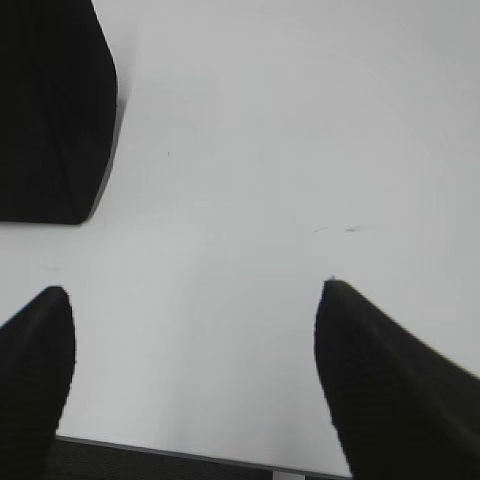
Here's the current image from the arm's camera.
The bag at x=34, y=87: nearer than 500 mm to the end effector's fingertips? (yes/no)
Yes
